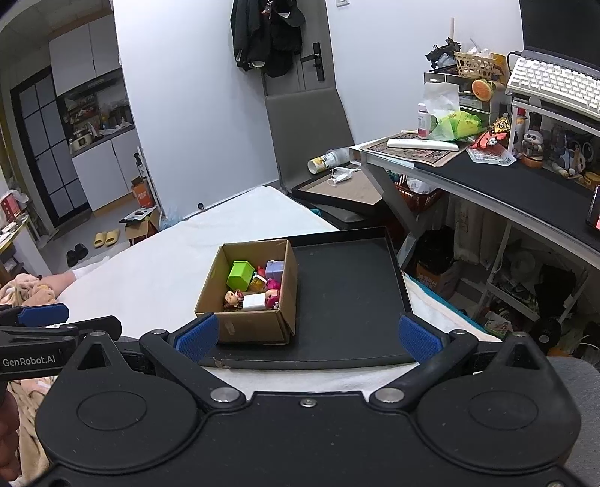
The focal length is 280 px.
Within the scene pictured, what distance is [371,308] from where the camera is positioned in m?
0.54

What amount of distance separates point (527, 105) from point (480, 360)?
62.4cm

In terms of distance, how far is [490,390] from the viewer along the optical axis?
50mm

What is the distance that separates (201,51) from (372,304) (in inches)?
72.51

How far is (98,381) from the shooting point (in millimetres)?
50

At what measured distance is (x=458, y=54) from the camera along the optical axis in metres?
0.52

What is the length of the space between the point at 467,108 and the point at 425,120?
142 mm

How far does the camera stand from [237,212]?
3.089ft

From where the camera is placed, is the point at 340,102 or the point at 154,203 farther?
the point at 154,203

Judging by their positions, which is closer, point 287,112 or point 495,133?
point 495,133

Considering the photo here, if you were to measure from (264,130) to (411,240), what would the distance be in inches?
57.76

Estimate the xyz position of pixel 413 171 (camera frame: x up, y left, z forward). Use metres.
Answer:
(0.158, -0.215, 0.527)

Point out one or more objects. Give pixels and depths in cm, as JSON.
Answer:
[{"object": "green block", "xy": [240, 273], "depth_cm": 58.2}, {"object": "cardboard box", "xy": [259, 326], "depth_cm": 45.2}, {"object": "white charger", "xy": [255, 301], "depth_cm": 55.7}, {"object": "black tray", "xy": [348, 295], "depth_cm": 57.0}]

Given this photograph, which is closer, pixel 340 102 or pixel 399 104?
pixel 399 104

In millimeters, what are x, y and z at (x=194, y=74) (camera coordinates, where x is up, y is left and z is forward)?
(1139, 743, 1453)

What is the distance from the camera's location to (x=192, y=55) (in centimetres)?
137.3

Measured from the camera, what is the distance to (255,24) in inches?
45.39

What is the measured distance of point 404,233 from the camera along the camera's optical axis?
3.647 ft
